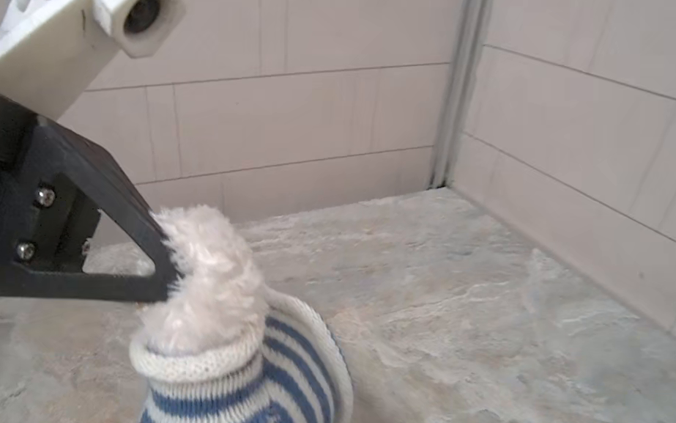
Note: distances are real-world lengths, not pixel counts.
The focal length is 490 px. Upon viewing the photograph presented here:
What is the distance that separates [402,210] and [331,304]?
259 millimetres

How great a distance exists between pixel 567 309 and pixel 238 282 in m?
0.505

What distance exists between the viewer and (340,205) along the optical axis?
76.9 centimetres

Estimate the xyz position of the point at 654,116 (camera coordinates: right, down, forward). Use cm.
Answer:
(33.1, -8.6, 61.2)

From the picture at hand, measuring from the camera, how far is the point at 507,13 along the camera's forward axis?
778 millimetres

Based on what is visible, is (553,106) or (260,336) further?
(553,106)

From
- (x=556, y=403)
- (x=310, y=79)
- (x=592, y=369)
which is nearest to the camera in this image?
(x=556, y=403)

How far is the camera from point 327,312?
54.2 centimetres

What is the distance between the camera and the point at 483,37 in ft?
2.677

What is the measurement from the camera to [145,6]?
20.2 centimetres

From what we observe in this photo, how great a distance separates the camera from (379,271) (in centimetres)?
62.3

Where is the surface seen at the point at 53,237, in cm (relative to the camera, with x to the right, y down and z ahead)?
(-11.5, 1.0, 18.4)

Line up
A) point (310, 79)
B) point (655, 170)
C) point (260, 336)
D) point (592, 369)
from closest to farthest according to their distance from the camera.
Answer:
point (260, 336) < point (592, 369) < point (655, 170) < point (310, 79)

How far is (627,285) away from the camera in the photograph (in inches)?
25.30

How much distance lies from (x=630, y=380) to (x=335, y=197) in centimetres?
47.7

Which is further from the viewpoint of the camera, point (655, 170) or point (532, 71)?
point (532, 71)

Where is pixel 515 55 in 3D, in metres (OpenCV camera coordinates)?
(0.234, -0.191, 0.768)

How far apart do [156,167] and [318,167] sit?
25.5cm

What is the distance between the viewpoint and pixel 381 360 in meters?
0.484

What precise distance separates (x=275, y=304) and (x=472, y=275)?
0.452 meters

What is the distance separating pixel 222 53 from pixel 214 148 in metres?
0.119

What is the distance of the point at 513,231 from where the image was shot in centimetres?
74.6

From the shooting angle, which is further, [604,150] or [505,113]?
[505,113]
